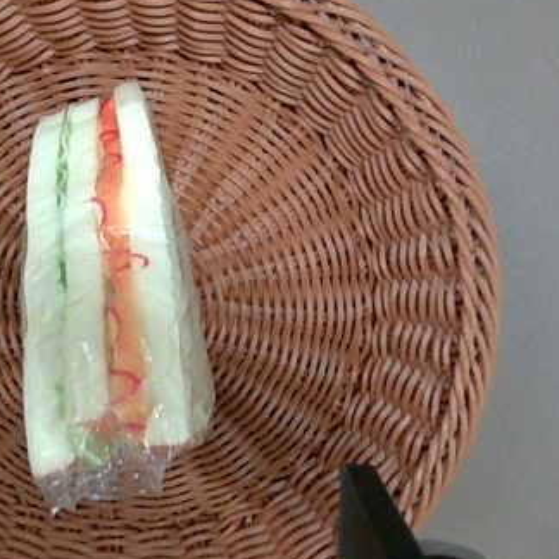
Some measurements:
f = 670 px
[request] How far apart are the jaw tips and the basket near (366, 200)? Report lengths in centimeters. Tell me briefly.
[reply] 17.6 cm, roughly.
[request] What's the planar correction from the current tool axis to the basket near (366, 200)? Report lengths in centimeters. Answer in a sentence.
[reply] Aligning the claw with the basket near (366, 200) in the gripper frame takes 8.7 cm right and 5.6 cm up.
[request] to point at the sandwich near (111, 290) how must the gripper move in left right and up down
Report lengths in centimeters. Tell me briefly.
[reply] 1.4 cm left and 3.6 cm up, then it's aligned.
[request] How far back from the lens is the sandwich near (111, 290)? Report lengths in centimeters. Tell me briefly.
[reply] About 20.2 cm.
